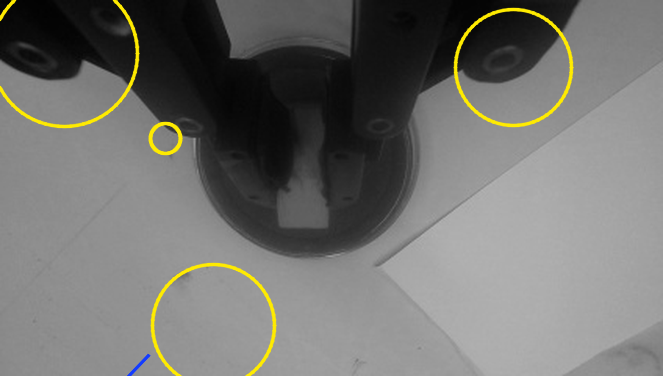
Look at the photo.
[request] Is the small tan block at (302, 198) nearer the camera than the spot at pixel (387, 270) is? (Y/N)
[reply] Y
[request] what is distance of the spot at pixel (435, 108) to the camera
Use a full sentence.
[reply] From the viewpoint of this photo, the spot at pixel (435, 108) is 4.9 inches away.
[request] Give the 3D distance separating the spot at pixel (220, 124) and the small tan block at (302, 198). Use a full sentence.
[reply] The spot at pixel (220, 124) and the small tan block at (302, 198) are 1.4 inches apart.
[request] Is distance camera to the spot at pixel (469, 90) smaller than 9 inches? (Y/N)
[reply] Y
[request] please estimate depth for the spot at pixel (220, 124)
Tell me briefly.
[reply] The spot at pixel (220, 124) sits 3.0 inches from the camera.
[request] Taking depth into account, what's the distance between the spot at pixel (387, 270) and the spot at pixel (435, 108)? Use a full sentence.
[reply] The estimated distance from the spot at pixel (435, 108) to the spot at pixel (387, 270) is 2.8 inches.
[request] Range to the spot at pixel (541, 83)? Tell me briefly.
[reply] The spot at pixel (541, 83) sits 4.7 inches from the camera.
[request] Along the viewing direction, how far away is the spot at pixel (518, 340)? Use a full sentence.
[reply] In this image, the depth of the spot at pixel (518, 340) is roughly 6.2 inches.
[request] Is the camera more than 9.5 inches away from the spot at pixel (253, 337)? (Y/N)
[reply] N
